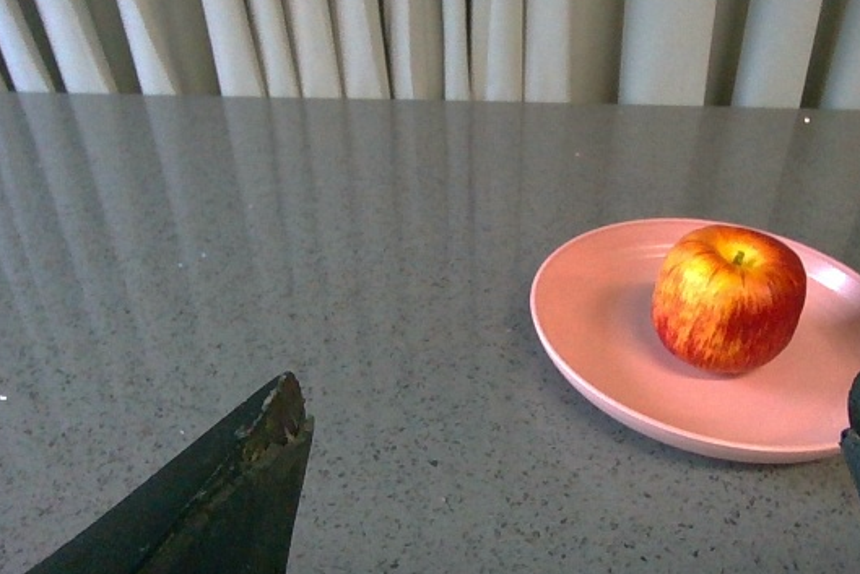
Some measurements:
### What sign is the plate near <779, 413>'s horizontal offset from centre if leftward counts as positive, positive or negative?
negative

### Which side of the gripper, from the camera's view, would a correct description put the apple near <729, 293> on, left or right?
right

